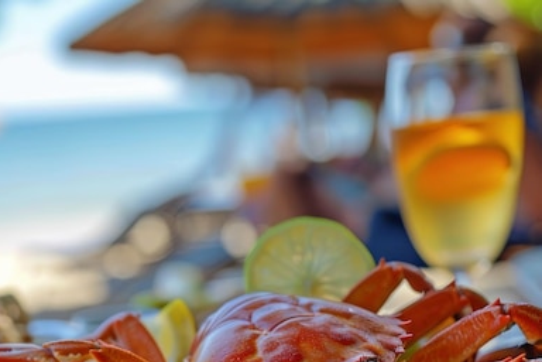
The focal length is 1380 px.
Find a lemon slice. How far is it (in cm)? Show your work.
Pixel: (306, 259)
Opposite edges: (244, 262), (371, 256)
Size in pixels = √((371 - 244)² + (262 - 256)²) = 127 px
True size ≈ 7.0 cm
Depth = focal length × true size / size in pixels = 1380 × 7.0 / 127 = 76.1 cm
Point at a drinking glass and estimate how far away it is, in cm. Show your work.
Pixel: (458, 152)
Opposite edges: (452, 50), (463, 279)
Size in pixels = √((463 - 452)² + (279 - 50)²) = 229 px
True size ≈ 14.6 cm
Depth = focal length × true size / size in pixels = 1380 × 14.6 / 229 = 88.0 cm
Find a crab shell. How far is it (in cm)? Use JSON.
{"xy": [281, 355], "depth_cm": 62.5}
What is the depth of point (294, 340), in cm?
63.1
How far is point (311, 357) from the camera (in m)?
0.623
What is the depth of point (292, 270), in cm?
75.4
